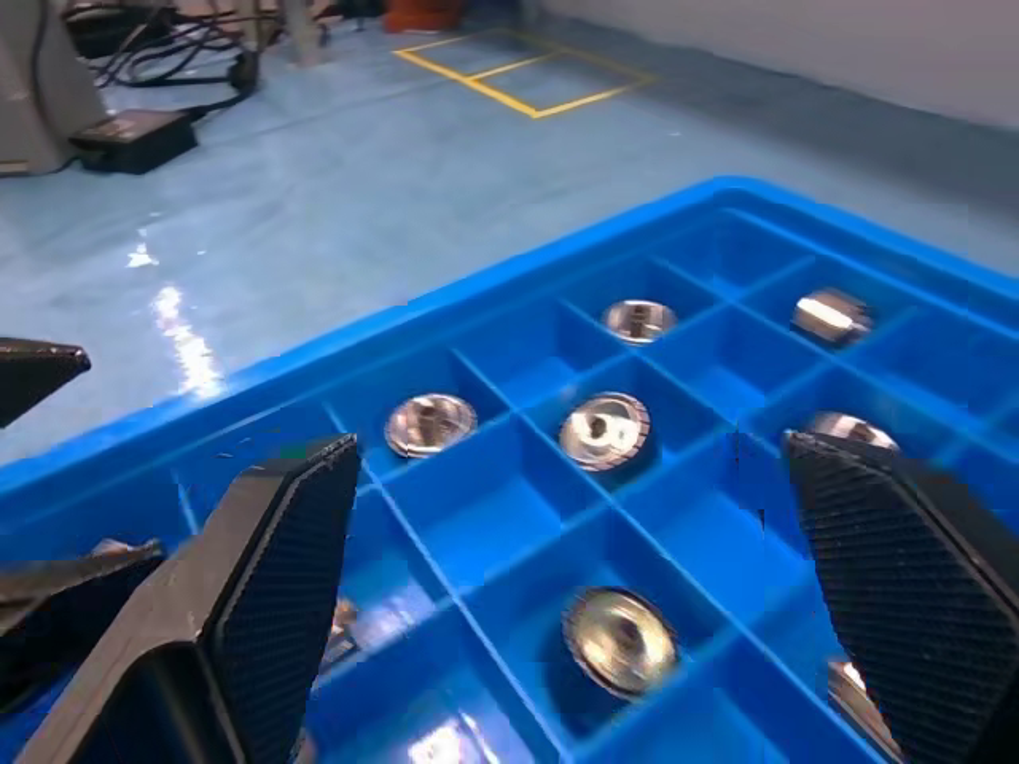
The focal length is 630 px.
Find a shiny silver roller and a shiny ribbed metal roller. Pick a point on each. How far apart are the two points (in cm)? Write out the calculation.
Shiny silver roller: at (430, 422), depth ≈ 24.6 cm
Shiny ribbed metal roller: at (833, 317), depth ≈ 26.5 cm
Gap in the image plane ≈ 17.3 cm
Depth gap = 26.5 - 24.6 = 1.9 cm
Straight-line distance = √(gap in the image plane² + depth gap²) = √(17.3² + 1.9²) = 17.4 cm
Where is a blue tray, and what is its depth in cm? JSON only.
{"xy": [475, 540], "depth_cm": 23.2}
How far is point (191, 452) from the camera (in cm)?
20.8
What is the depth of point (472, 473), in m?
0.23
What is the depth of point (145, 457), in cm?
20.3
